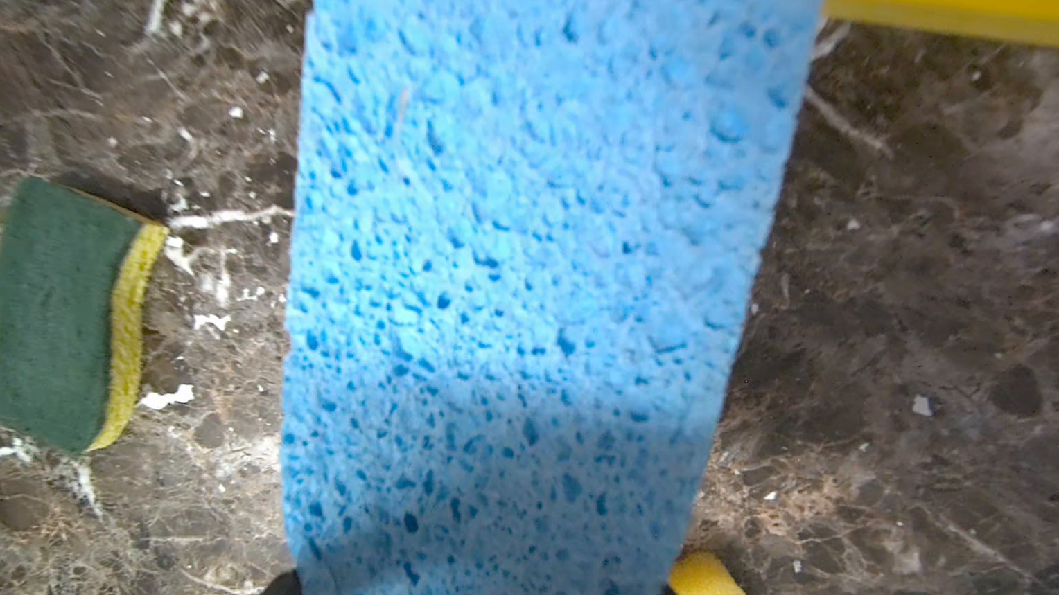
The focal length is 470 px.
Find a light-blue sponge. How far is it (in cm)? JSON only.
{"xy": [522, 260], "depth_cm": 7.5}
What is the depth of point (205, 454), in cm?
23.2
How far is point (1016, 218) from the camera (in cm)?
16.8
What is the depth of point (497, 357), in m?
0.078
